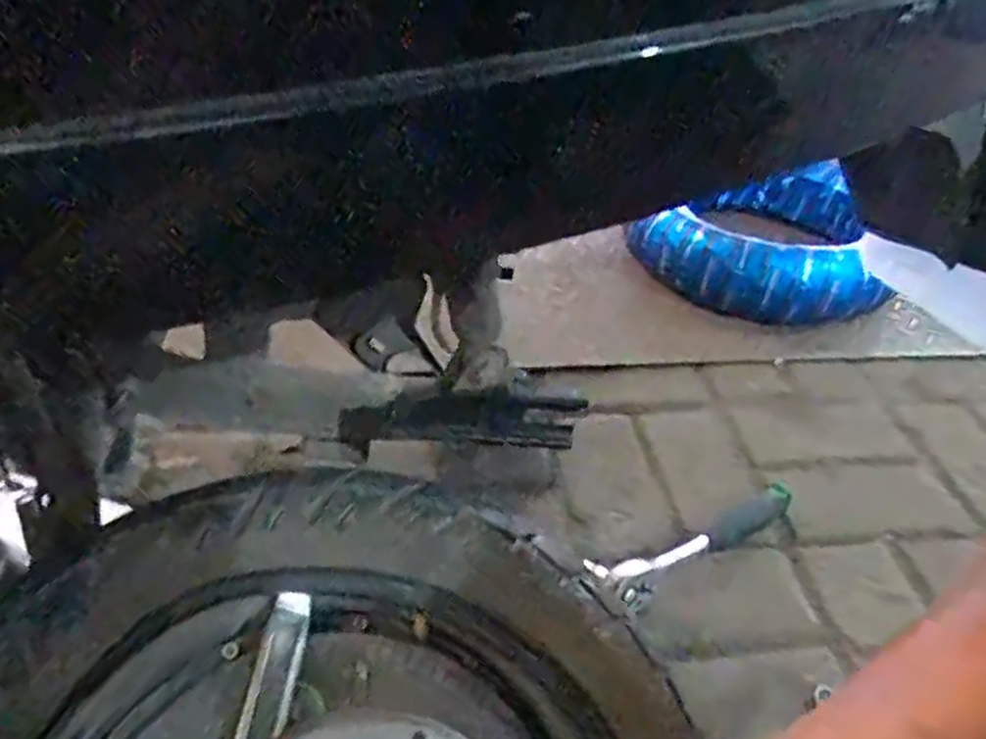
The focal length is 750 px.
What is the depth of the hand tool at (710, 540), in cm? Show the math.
Edges: (594, 577), (792, 498)
Real size parallel to the image plane ≈ 21.1 cm
Size in pixels = sqrt((792 - 594)^2 + (577 - 498)^2) = 213 px
Depth = focal length * real size / size in pixels = 750 * 21.1 / 213 = 74.3 cm
